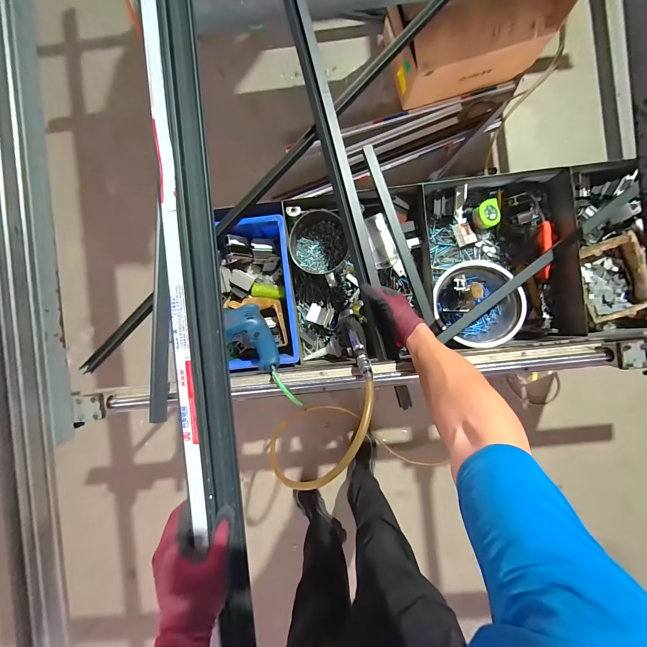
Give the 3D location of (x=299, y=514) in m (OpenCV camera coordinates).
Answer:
(-0.100, 0.801, 1.264)

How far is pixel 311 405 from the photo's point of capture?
1.242 m

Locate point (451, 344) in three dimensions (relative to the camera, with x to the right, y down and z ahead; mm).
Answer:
(291, 47, 685)

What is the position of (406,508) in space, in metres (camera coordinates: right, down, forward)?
(0.331, 0.741, 1.209)

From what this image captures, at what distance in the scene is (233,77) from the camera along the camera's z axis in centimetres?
135.2

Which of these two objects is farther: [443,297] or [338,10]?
[338,10]

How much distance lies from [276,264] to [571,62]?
5.033ft

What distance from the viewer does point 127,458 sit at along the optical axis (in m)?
1.278

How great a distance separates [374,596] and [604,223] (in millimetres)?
1011

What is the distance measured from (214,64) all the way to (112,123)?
2.039ft

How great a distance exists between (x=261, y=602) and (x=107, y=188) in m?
1.851

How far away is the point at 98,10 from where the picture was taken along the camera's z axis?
1.439 metres

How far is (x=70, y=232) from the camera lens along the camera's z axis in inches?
49.91

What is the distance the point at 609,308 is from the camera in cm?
71.5

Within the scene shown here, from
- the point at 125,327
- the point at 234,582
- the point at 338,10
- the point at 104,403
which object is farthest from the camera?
the point at 338,10

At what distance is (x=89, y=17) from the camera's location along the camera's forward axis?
1.421m

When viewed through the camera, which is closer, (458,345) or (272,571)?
(458,345)

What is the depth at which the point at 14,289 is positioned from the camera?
50.4cm

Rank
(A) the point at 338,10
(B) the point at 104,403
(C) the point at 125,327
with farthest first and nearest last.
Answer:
(A) the point at 338,10
(C) the point at 125,327
(B) the point at 104,403

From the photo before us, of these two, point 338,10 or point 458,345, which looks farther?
point 338,10

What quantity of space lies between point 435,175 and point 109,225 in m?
1.399

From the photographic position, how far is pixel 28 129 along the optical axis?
551mm

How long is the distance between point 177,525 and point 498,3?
165.9cm
